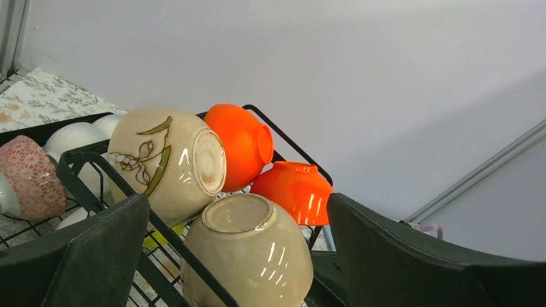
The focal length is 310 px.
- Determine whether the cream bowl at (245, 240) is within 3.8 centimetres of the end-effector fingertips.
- no
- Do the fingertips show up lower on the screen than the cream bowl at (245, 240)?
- no
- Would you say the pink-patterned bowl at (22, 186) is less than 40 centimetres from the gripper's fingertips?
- yes
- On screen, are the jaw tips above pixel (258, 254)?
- yes
